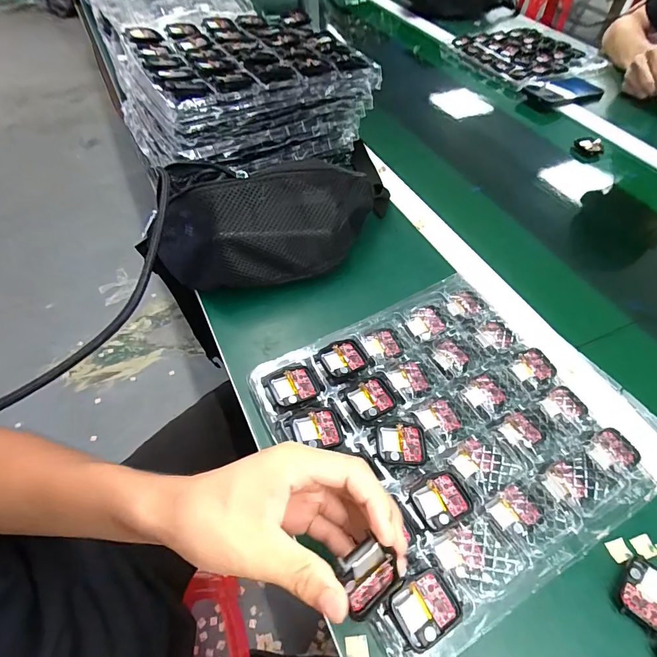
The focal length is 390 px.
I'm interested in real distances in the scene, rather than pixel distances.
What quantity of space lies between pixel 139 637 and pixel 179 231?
40.5cm

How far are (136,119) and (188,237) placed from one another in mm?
313

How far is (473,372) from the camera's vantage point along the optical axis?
0.37 metres

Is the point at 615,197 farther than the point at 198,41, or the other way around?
the point at 615,197

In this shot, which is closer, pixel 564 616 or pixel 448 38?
pixel 564 616

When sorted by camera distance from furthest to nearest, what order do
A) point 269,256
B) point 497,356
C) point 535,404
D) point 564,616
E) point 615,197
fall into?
point 615,197 → point 269,256 → point 497,356 → point 535,404 → point 564,616

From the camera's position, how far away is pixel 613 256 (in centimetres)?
101.9

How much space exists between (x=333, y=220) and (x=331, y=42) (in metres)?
0.32

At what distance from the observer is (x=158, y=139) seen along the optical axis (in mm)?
542

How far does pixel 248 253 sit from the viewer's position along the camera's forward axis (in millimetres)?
426

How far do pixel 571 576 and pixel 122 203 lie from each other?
1.90m

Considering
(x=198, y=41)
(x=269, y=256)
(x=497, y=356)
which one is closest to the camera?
(x=497, y=356)

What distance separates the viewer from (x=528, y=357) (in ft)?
1.26

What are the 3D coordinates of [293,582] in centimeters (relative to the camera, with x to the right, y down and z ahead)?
(-1.8, 13.5, 19.5)

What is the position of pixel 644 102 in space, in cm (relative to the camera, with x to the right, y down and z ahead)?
(61.6, -43.5, 77.1)

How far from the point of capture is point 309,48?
23.01 inches

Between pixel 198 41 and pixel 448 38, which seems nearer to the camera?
pixel 198 41

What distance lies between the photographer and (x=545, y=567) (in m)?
0.26

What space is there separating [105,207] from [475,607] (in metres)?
1.96

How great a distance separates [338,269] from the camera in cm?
45.7

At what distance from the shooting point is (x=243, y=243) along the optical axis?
16.53 inches

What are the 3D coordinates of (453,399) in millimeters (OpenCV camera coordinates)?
(119, 68, 356)

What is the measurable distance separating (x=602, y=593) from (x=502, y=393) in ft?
0.56
